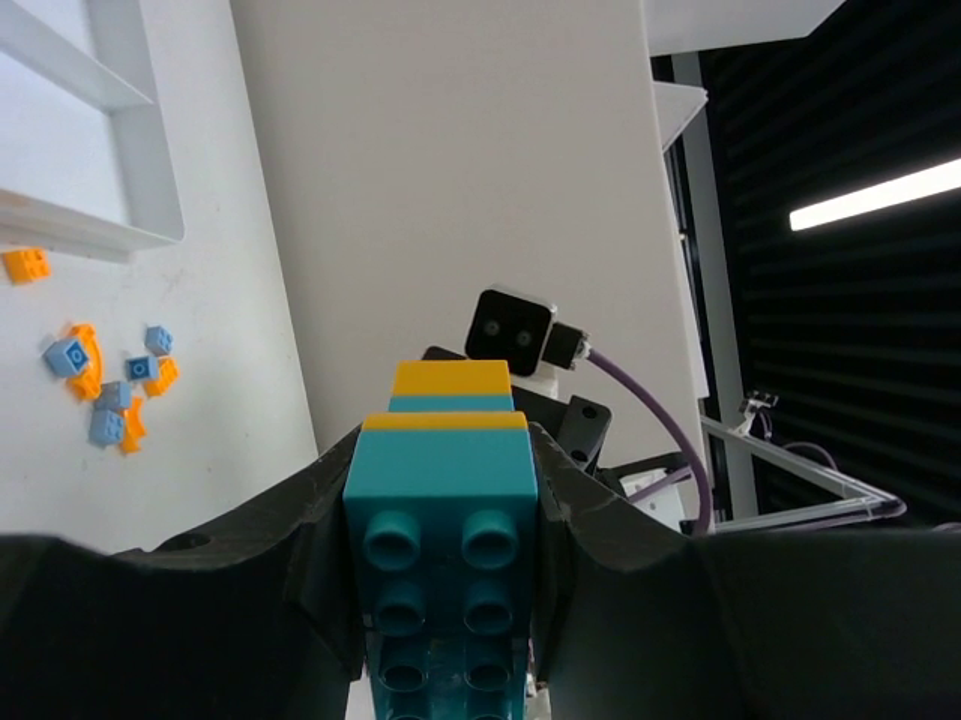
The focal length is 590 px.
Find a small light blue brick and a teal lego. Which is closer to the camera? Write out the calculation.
Small light blue brick: pixel (65, 356), depth: about 30.9 cm
Teal lego: pixel (439, 501), depth: about 9.8 cm
Compare the depths: 9.8 < 30.9
Answer: teal lego
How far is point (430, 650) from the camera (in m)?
0.114
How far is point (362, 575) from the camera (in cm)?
10.4
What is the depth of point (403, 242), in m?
0.805
